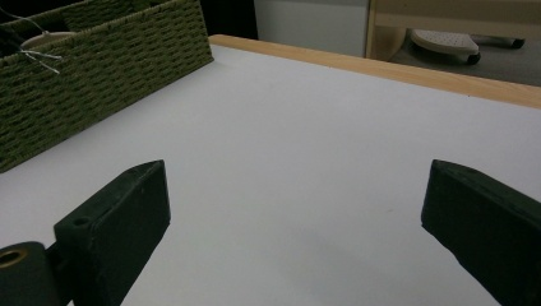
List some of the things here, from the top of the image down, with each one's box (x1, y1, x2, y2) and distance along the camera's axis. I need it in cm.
1. green woven basket: [0, 0, 213, 172], 41.2 cm
2. office chair base: [411, 29, 481, 65], 157.8 cm

